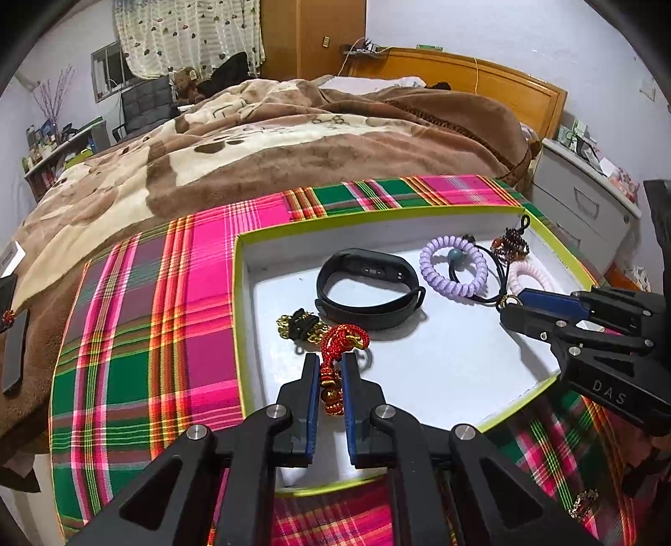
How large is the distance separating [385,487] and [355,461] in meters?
0.06

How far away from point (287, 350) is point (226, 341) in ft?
0.13

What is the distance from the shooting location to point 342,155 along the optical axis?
0.51 metres

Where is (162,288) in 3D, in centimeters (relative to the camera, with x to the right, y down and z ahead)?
(-13.5, 1.0, 17.0)

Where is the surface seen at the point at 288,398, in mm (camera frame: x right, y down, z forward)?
(-16, 43, 80)

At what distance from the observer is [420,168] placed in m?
0.46

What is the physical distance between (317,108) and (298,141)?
0.52m

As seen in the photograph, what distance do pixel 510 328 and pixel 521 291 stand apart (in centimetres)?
4.9

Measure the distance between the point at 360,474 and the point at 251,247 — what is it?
15.0 centimetres

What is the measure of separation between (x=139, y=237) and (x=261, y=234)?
16.7cm

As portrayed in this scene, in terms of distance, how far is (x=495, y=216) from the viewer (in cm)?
21.5

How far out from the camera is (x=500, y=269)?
0.17 meters

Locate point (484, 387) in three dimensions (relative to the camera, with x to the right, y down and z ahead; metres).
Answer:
(0.088, 0.065, 0.123)

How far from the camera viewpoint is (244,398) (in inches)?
3.59

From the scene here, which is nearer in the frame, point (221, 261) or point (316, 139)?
point (221, 261)

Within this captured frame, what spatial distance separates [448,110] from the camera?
26.56 inches

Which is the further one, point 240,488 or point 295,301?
point 295,301

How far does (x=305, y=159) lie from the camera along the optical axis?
485 mm

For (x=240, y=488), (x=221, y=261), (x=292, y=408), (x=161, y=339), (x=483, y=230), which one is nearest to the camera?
(x=240, y=488)

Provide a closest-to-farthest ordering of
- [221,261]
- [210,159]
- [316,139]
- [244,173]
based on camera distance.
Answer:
[221,261], [244,173], [210,159], [316,139]

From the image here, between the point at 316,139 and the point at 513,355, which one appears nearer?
the point at 513,355

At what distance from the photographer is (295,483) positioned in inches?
3.49

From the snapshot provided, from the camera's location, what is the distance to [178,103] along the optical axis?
58.96 inches
